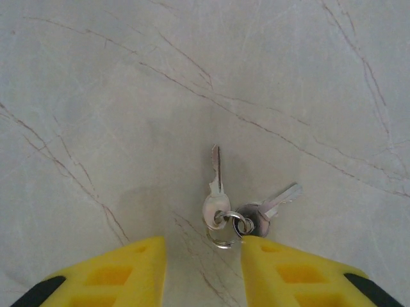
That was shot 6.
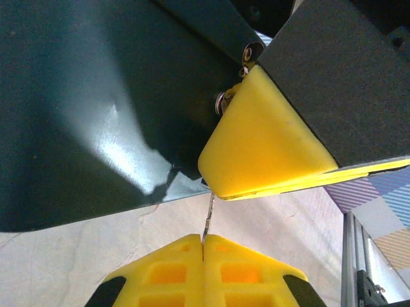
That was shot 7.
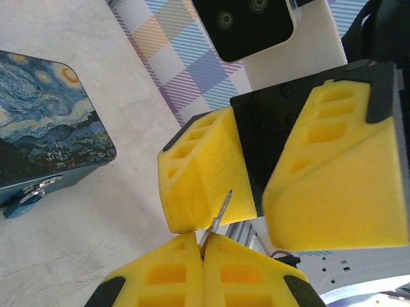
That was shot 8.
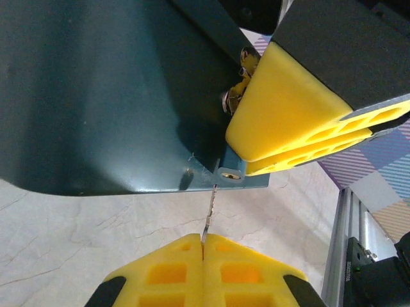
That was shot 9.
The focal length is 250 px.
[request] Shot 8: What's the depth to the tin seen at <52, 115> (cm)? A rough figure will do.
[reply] roughly 24 centimetres
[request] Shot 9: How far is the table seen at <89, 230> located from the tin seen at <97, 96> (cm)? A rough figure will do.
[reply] roughly 15 centimetres
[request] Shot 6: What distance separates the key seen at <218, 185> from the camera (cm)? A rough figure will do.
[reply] roughly 9 centimetres
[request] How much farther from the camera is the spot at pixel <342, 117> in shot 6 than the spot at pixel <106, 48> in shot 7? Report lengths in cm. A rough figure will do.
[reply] 3 centimetres
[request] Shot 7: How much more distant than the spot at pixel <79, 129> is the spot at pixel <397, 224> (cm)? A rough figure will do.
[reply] roughly 51 centimetres
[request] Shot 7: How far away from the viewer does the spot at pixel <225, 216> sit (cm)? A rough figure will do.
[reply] roughly 26 centimetres
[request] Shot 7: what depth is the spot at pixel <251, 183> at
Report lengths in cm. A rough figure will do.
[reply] roughly 8 centimetres
